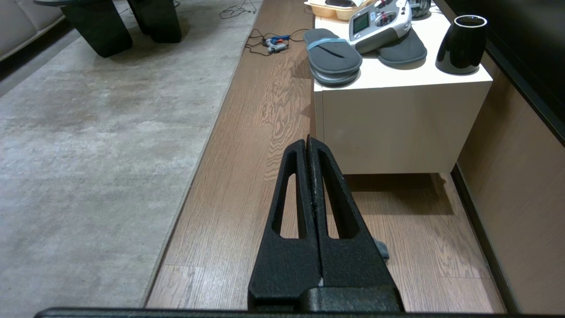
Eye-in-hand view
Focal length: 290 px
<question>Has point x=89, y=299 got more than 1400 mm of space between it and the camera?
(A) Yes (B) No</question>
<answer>B</answer>
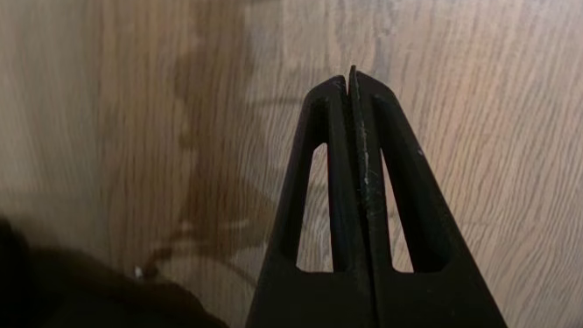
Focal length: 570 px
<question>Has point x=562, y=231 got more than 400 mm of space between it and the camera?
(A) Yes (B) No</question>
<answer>A</answer>
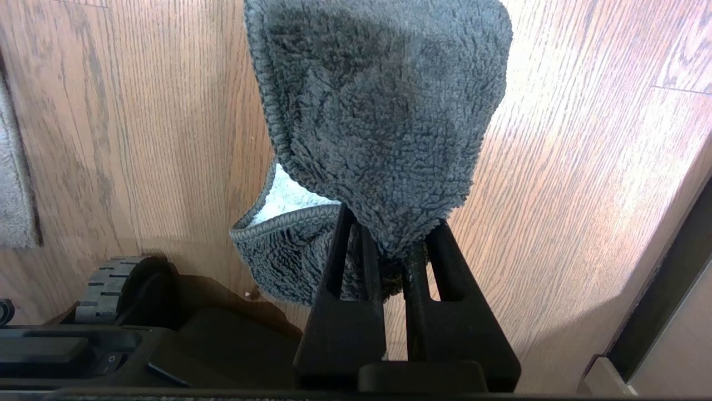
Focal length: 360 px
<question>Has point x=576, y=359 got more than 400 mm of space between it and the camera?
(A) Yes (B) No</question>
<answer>A</answer>
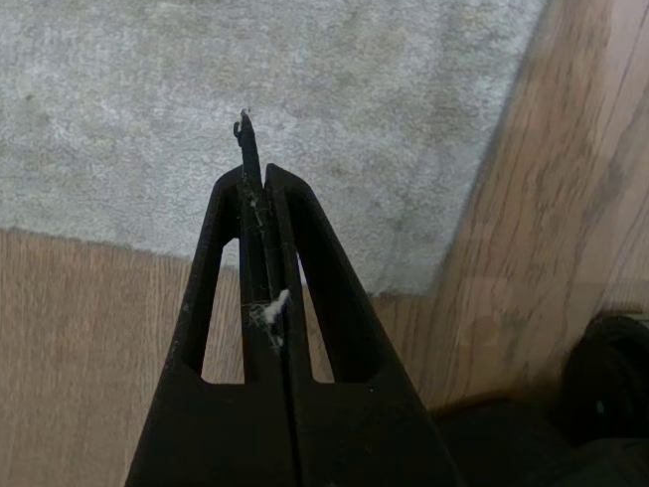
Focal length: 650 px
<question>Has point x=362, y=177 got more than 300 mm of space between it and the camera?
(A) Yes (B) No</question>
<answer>A</answer>
